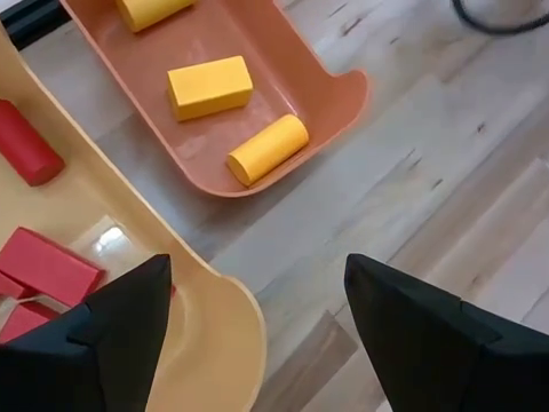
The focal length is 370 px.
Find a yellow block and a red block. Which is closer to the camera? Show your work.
Yellow block: pixel (212, 86), depth ≈ 27.9 cm
Red block: pixel (33, 259), depth ≈ 23.7 cm
Compare the depths: 23.7 < 27.9
Closer to the camera: red block
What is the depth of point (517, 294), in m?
0.327
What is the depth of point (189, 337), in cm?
27.3
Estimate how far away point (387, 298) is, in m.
0.082
